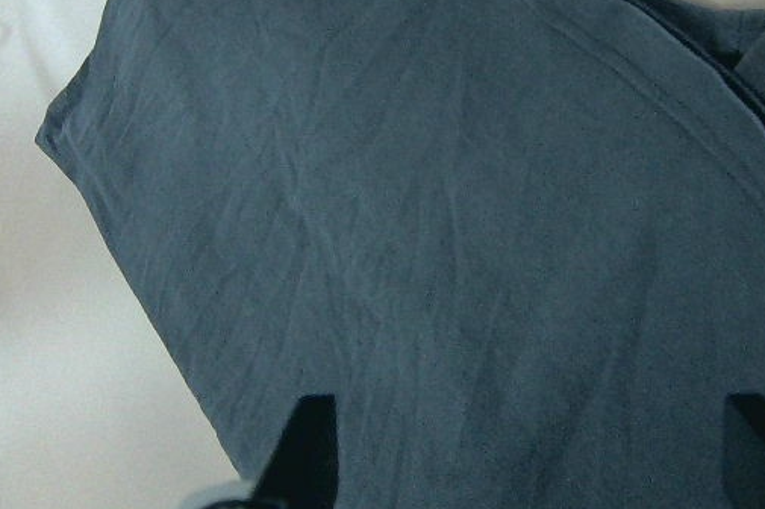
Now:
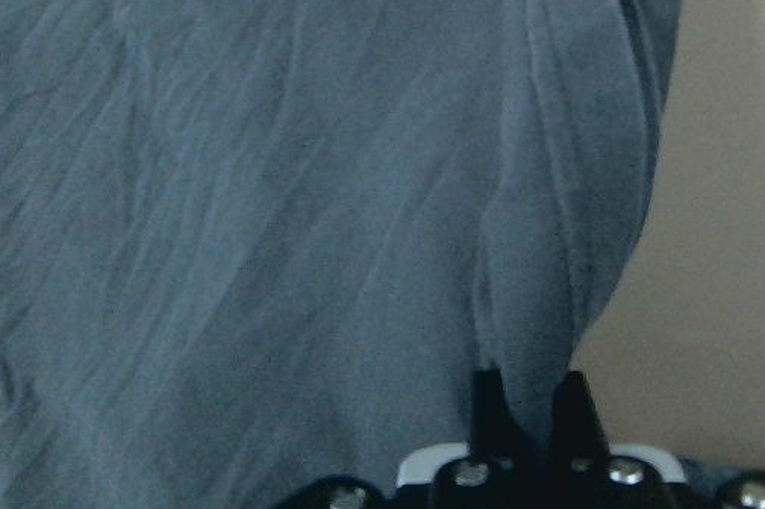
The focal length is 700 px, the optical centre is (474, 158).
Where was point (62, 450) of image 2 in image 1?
out of view
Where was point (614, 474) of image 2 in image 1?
on the gripper
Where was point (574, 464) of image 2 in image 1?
on the gripper
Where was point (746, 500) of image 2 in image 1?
on the gripper
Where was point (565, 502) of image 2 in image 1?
on the gripper
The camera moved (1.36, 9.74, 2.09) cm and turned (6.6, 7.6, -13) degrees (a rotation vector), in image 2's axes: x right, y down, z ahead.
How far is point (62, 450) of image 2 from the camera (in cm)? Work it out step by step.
Match in image 1: out of view, so can't triangulate
Estimated depth ≈ 31.4 cm
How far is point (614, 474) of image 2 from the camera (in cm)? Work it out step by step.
Match in image 1: it moves with the camera, so can't triangulate
Estimated depth ≈ 10.5 cm
